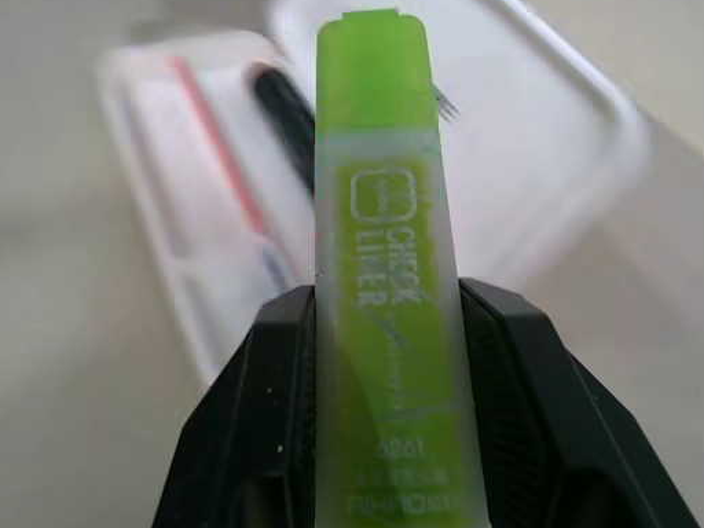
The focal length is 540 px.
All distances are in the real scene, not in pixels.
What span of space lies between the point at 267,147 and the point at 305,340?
0.652 ft

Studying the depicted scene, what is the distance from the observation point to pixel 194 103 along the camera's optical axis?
0.270 m

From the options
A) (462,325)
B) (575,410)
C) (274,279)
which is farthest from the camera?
(274,279)

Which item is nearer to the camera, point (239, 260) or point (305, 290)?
point (305, 290)

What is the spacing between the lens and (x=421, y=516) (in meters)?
0.073

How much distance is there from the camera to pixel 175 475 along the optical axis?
0.195 ft

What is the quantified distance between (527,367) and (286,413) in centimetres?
3.0

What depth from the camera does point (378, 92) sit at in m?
0.107

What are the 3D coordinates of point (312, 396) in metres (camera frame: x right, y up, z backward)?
(-0.006, -0.019, -0.077)

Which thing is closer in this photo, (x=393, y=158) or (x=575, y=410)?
(x=575, y=410)

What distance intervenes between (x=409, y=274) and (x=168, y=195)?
0.174 m

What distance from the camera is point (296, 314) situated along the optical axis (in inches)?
3.21

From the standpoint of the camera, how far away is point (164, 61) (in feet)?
0.939

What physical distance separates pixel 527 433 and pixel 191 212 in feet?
0.634

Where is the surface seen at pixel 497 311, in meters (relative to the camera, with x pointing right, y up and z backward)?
(0.020, -0.007, -0.077)

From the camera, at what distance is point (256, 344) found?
0.239ft

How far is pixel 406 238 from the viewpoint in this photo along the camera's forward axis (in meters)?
0.091

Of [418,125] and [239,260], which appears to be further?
[239,260]

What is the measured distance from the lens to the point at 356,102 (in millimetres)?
107

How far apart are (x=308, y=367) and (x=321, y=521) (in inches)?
0.85

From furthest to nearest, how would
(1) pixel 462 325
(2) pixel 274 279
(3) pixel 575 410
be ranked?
(2) pixel 274 279 → (1) pixel 462 325 → (3) pixel 575 410

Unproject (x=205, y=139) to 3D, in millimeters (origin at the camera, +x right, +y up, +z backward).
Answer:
(-70, 60, -257)

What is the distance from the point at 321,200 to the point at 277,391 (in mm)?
44
